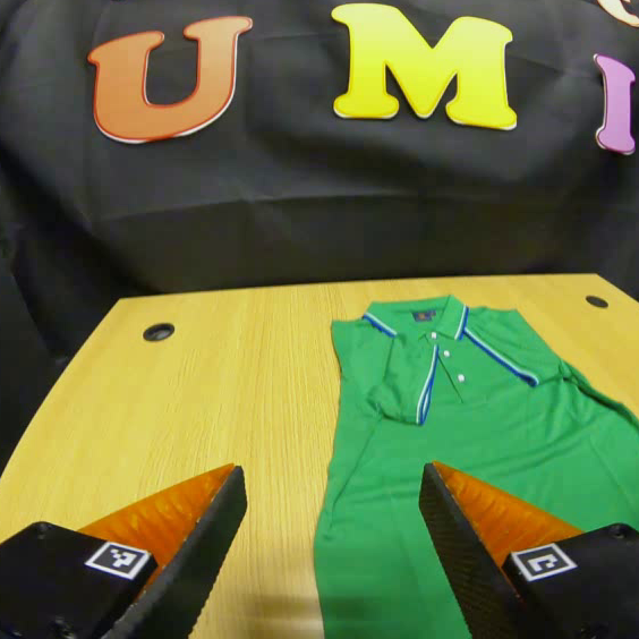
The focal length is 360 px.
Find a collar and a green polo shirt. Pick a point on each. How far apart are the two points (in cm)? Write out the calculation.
Collar: pixel (388, 314), depth ≈ 53.2 cm
Green polo shirt: pixel (463, 397), depth ≈ 37.0 cm
Offset in the image plane ≈ 12.5 cm
Depth offset = 53.2 - 37.0 = 16.2 cm
Distance = √(offset in the image plane² + depth offset²) = √(12.5² + 16.2²) = 20.5 cm
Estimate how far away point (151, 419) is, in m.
0.341
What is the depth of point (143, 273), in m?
0.606
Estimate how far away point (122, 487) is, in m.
0.258
